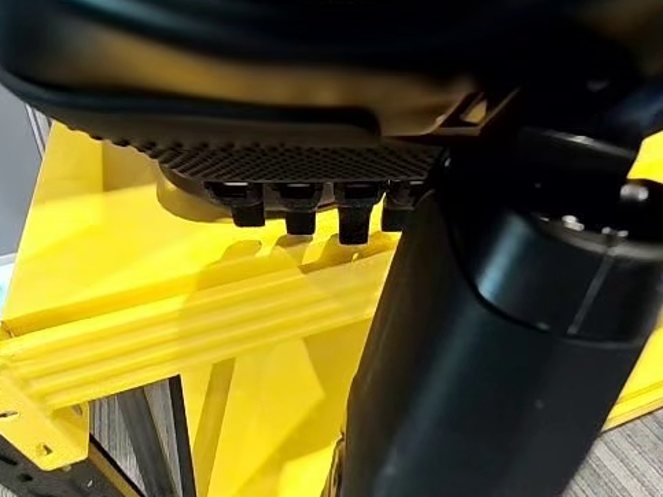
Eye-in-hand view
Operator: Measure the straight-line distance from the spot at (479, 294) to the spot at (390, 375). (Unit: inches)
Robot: It comes to 1.0 inches.
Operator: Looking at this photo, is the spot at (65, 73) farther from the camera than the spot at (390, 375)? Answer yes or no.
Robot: no
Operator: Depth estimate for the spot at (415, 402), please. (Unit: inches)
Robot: About 2.8 inches.
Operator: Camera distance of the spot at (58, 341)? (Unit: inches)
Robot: Close to 6.8 inches.
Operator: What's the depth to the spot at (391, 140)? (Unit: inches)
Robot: About 2.6 inches from the camera.
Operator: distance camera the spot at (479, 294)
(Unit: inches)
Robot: It's 2.4 inches away.
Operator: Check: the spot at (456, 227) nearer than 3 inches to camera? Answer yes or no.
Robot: yes
